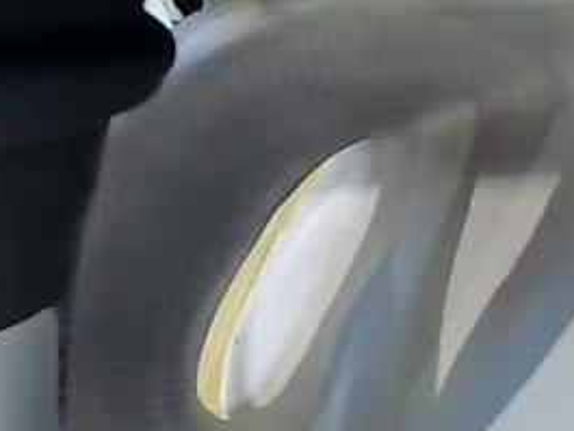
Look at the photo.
[request] distance camera the spot at pixel (53, 109)
Answer in metres.
[reply] 0.057m.
[request] The spot at pixel (42, 390) vs the spot at pixel (161, 334), which is nearer the lens?
[reply] The spot at pixel (42, 390).
[request] Between the spot at pixel (161, 334) and the spot at pixel (369, 63), how far is it? Answer in metres.
[reply] 0.063m.
[request] Give the depth of the spot at pixel (406, 319) relative to the camera. Answer in metres.
[reply] 0.147m.
[request] Range to the spot at pixel (371, 299)? Answer in metres.
[reply] 0.151m.
